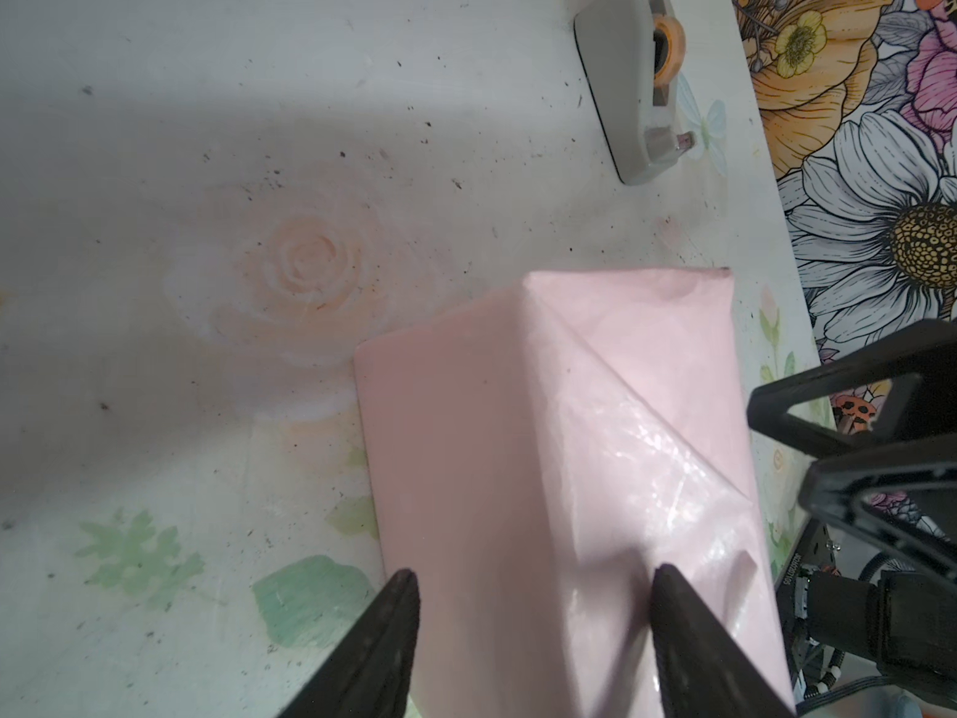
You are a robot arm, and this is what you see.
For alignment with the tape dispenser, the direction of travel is right.
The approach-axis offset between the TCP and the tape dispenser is 27.4cm.
